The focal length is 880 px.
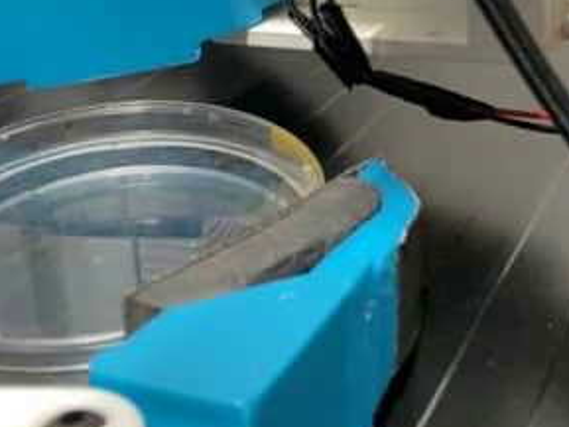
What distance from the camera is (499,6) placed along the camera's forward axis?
0.373ft

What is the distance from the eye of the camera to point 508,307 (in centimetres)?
18.7

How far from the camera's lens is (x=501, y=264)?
0.201m

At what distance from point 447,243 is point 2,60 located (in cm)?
11.7

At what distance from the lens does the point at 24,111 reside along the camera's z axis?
0.279 meters

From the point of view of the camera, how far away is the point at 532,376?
16.9 centimetres

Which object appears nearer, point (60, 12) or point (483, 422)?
point (483, 422)

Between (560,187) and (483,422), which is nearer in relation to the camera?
(483,422)

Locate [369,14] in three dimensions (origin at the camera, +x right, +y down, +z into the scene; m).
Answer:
(0.020, -0.047, 0.207)

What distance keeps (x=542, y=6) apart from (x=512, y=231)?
0.058 meters

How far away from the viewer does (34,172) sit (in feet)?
0.701

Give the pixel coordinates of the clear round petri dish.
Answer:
(67, 229)

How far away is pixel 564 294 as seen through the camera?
0.191 metres

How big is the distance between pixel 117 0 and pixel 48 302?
0.080 meters

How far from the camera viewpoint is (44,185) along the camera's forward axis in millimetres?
211

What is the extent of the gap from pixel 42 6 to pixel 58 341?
0.093 m

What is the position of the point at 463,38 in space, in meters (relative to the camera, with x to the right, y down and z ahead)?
(0.040, -0.039, 0.193)
